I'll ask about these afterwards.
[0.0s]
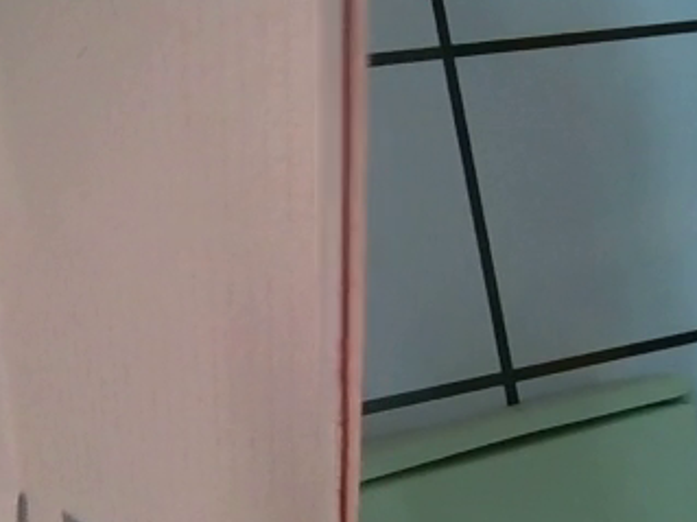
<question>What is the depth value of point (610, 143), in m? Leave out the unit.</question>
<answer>0.280</answer>
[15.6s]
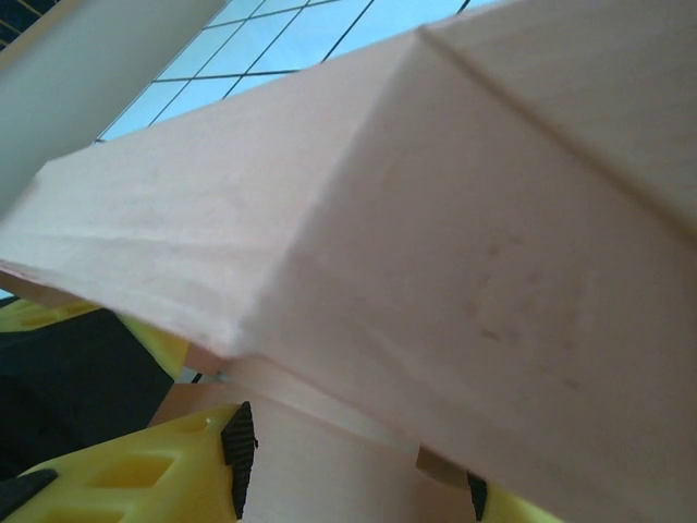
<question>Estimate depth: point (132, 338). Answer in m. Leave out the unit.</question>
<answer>0.145</answer>
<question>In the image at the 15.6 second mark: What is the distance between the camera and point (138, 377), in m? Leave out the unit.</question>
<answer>0.147</answer>
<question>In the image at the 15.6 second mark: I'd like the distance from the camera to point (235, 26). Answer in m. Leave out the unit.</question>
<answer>0.494</answer>
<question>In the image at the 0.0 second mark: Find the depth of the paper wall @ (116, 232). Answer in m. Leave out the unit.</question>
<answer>0.121</answer>
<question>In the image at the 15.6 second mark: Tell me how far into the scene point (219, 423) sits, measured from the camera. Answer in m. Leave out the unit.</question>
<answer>0.078</answer>
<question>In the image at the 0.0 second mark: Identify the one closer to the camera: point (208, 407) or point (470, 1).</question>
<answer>point (208, 407)</answer>
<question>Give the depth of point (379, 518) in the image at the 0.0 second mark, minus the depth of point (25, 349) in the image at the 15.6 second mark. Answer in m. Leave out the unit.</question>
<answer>0.120</answer>
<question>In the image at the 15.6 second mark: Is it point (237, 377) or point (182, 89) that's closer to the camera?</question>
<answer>point (237, 377)</answer>
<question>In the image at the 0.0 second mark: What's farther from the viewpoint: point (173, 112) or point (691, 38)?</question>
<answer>point (691, 38)</answer>
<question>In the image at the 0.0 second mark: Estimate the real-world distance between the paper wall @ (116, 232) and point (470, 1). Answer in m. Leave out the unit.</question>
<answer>0.182</answer>
